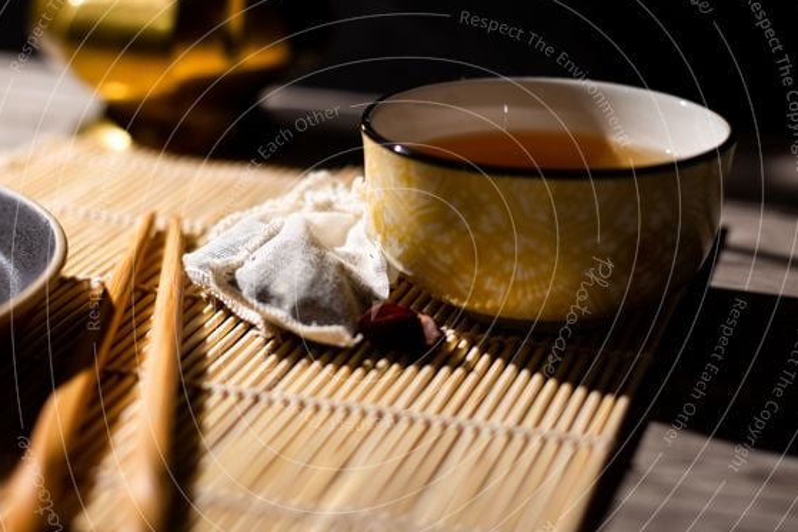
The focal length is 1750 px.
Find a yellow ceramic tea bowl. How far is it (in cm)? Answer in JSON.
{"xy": [544, 208], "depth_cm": 50.7}
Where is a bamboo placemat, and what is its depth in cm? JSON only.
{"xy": [340, 418], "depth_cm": 49.5}
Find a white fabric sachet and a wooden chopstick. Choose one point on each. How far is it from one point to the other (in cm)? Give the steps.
White fabric sachet: pixel (297, 261), depth ≈ 53.5 cm
Wooden chopstick: pixel (36, 482), depth ≈ 45.4 cm
Offset across the image ≈ 8.8 cm
Depth offset = 53.5 − 45.4 = 8.1 cm
Total distance = √(offset across the image² + depth offset²) = √(8.8² + 8.1²) = 12.0 cm
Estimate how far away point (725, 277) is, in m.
0.60
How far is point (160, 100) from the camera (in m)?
0.74
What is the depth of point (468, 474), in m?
0.47
